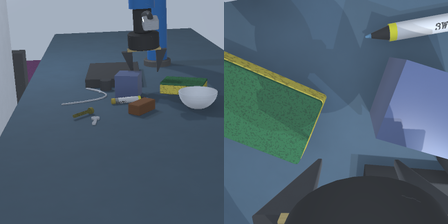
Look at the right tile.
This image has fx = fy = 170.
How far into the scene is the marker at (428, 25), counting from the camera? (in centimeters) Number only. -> 13.9
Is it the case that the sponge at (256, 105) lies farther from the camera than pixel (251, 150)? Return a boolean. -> false
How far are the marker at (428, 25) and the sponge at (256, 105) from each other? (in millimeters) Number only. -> 164
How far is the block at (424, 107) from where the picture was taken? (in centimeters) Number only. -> 11.7
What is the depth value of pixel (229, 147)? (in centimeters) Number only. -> 21.6
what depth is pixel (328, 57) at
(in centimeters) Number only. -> 17.0
